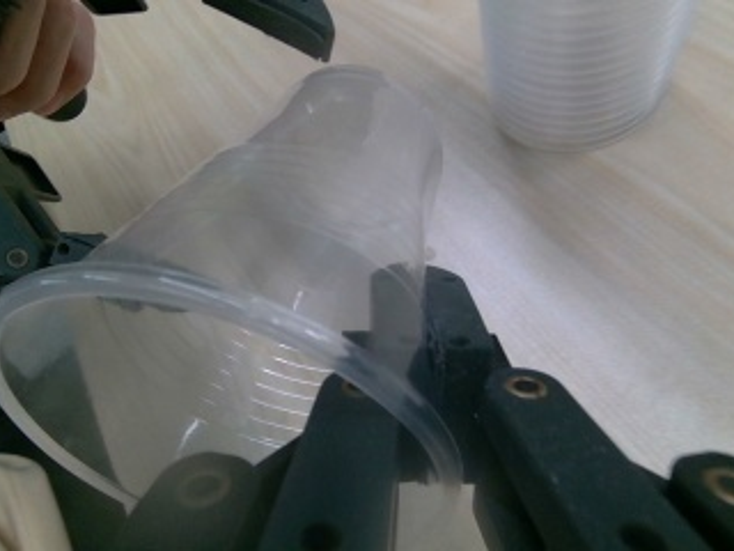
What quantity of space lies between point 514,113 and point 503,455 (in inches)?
6.40

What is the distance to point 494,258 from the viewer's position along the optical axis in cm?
18.8

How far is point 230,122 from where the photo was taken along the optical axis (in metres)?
0.267

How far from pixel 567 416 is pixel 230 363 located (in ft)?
0.346

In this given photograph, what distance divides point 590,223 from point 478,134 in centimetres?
6.3

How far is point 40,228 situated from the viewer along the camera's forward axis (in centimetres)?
12.5

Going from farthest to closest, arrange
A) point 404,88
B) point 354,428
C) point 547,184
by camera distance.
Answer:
1. point 404,88
2. point 547,184
3. point 354,428

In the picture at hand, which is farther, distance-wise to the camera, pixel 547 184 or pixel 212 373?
pixel 547 184

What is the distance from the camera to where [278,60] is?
27.7 cm

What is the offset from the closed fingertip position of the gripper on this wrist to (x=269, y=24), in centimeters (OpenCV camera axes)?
(-3.6, -7.5, 2.3)

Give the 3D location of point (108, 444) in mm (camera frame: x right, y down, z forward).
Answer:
(-56, 37, 108)

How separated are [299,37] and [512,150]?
10.7 centimetres

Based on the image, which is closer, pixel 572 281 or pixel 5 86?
pixel 5 86

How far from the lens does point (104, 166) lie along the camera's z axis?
284 millimetres

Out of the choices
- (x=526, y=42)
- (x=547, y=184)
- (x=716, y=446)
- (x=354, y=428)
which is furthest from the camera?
(x=547, y=184)

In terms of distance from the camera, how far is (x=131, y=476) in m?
0.110

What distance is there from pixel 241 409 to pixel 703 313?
0.484ft

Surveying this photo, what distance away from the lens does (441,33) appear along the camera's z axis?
24.8cm

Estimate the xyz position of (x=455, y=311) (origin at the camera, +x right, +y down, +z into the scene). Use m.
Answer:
(0.016, 0.006, 0.088)

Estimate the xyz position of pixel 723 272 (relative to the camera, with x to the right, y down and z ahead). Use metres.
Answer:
(0.117, -0.001, 0.162)

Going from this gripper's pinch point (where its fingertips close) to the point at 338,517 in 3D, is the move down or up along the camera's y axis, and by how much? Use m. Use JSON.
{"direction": "down", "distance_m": 0.018}

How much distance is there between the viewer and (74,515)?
0.190m

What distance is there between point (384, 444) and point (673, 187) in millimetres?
170

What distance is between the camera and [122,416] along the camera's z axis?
0.371 feet

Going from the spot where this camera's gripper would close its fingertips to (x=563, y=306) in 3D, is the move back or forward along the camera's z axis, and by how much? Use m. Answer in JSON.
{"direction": "forward", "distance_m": 0.061}

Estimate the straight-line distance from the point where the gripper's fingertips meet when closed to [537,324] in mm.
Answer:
79
